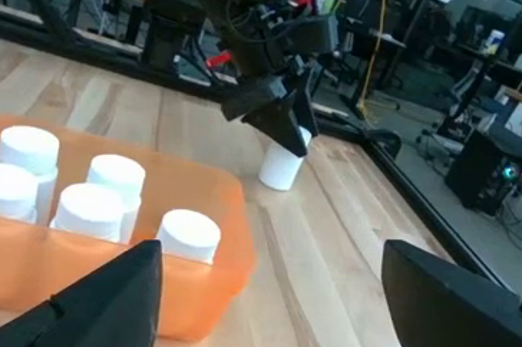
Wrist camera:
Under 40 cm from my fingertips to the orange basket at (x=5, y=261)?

Yes.

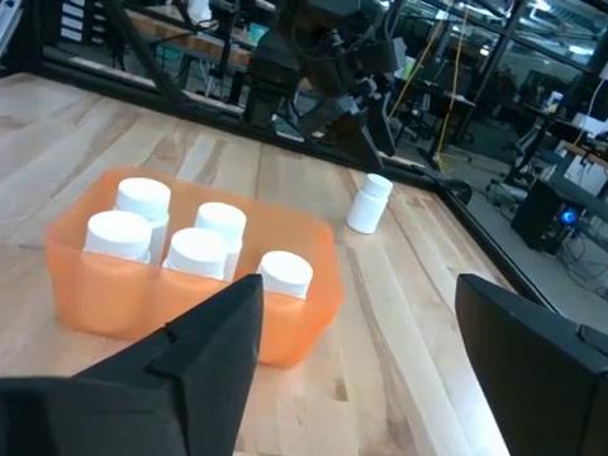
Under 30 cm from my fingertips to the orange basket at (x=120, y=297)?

Yes.

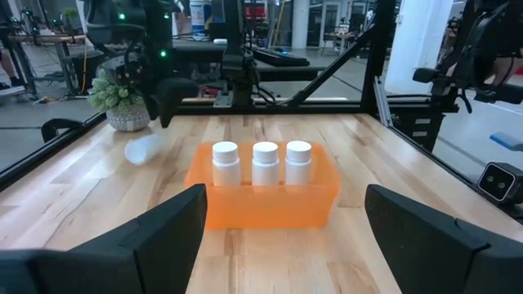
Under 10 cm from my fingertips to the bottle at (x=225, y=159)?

No.

